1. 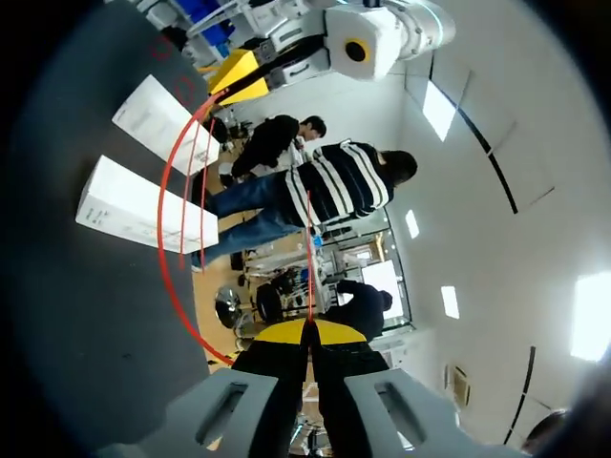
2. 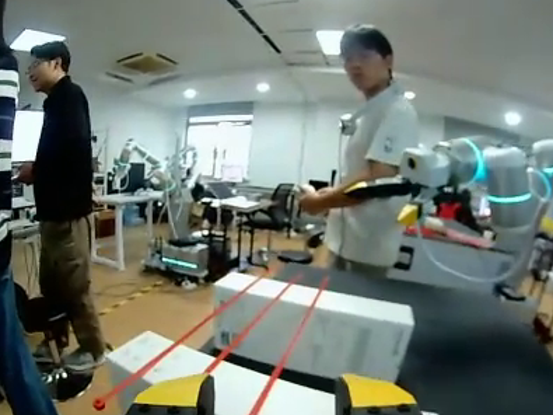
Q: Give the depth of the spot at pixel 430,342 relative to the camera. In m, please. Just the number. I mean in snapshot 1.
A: 3.34
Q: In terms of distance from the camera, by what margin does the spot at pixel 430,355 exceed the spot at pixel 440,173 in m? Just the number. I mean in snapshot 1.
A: 0.82
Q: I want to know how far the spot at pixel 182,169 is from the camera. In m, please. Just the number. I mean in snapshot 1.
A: 0.42
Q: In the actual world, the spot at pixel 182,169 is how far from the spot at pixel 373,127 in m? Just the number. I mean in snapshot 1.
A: 3.61
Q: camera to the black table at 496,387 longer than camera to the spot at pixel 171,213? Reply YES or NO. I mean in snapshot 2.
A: NO
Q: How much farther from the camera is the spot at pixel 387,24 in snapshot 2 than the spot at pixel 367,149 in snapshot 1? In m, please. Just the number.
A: 1.26
